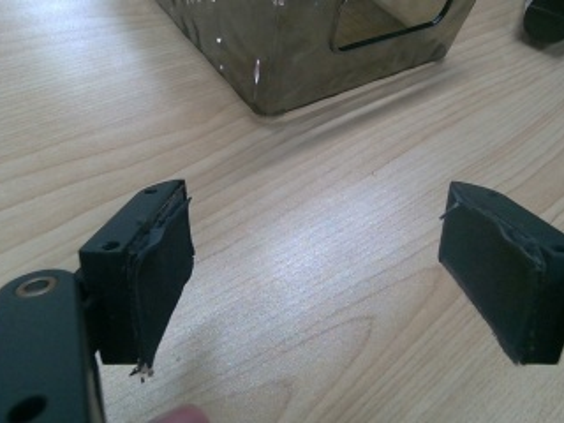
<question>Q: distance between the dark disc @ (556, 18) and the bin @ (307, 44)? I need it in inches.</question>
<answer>8.2 inches</answer>
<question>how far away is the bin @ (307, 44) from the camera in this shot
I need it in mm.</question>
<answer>173 millimetres</answer>
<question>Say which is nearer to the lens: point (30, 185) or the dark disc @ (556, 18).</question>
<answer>point (30, 185)</answer>
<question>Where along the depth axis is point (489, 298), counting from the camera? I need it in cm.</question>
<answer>8.5 centimetres</answer>
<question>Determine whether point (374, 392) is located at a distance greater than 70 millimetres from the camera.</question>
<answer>yes</answer>
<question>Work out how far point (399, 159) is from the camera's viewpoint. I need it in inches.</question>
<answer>7.7 inches</answer>
